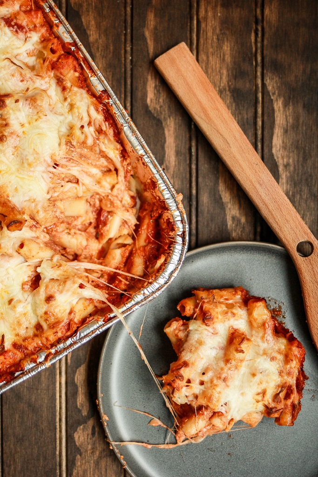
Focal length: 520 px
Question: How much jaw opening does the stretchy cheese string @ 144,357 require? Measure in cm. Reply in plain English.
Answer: 0.3 cm, roughly.

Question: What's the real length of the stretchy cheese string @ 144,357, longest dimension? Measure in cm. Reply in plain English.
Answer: Around 11.7 cm long.

